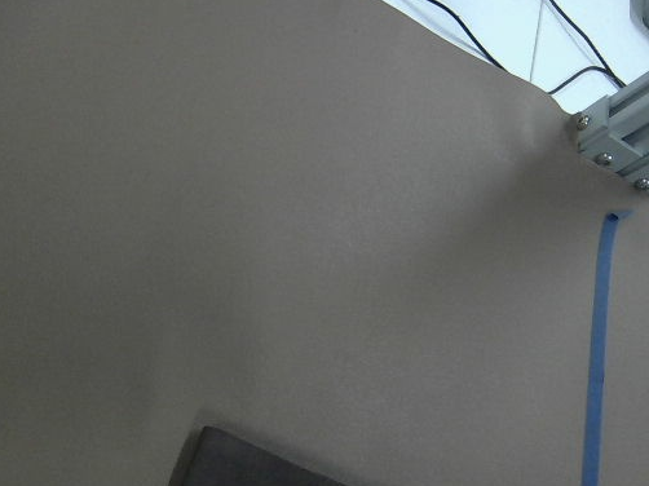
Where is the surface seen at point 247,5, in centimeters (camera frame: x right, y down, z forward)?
(-4.0, -12.2, 30.7)

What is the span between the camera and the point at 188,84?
27.4cm

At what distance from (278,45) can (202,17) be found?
0.04 metres

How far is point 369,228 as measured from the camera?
288mm

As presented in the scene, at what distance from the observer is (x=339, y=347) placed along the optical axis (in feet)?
0.85

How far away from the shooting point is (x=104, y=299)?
22.3cm

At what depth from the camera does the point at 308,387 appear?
0.25 meters

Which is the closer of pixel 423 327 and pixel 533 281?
pixel 423 327

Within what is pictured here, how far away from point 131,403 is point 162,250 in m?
0.06

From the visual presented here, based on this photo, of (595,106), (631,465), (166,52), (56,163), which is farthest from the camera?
(595,106)

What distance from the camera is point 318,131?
296 mm

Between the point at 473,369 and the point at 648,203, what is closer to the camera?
the point at 473,369

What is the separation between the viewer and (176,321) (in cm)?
23.2

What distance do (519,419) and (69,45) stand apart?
0.26 metres

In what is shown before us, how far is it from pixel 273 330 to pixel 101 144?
0.10m

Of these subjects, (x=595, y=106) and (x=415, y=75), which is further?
(x=595, y=106)

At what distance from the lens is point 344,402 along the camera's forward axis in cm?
25.0

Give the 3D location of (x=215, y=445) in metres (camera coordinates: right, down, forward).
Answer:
(-0.040, 0.074, 0.220)

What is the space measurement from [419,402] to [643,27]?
61.3 centimetres

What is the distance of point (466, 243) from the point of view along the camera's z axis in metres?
0.31

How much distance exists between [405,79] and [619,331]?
0.18 m

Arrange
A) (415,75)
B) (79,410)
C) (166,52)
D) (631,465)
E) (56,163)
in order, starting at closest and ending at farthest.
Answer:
(79,410), (56,163), (166,52), (631,465), (415,75)

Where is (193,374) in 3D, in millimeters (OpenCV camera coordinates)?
(-50, 50, 227)
